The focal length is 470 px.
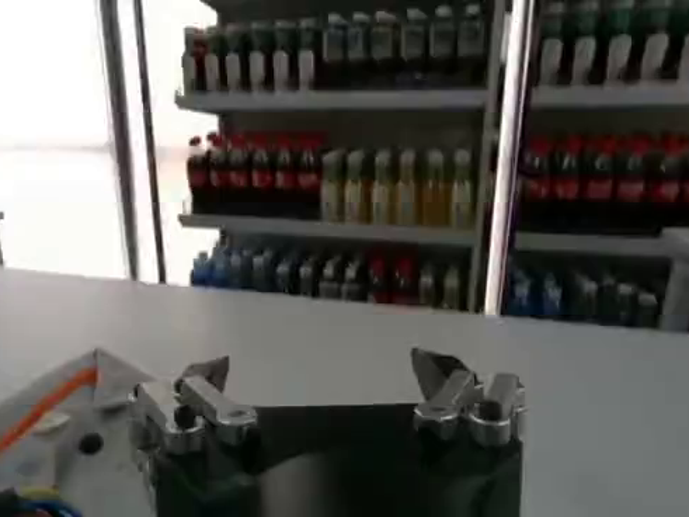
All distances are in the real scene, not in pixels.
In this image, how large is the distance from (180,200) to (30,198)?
962 mm

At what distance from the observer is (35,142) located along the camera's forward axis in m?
2.271

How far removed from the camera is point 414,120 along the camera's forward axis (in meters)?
1.279

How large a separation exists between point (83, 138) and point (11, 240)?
0.838 m

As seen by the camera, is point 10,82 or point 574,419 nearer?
point 574,419

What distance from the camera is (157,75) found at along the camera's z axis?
1.998 metres

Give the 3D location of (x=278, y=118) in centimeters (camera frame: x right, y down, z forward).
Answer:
(-19.4, -40.6, 135.2)

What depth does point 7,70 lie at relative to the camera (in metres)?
2.181

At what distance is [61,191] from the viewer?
91.61 inches

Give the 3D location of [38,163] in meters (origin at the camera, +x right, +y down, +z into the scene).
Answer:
(-1.598, -0.495, 2.309)

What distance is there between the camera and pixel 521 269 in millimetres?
1270

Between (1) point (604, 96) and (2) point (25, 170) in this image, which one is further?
(2) point (25, 170)

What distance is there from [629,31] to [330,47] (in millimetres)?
671

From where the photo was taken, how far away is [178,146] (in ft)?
6.790

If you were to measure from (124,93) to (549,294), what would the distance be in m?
1.937

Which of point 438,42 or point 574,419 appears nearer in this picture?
point 574,419

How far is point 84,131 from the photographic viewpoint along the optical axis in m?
2.189

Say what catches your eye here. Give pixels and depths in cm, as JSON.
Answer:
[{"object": "shirt", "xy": [13, 441], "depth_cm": 29.0}]
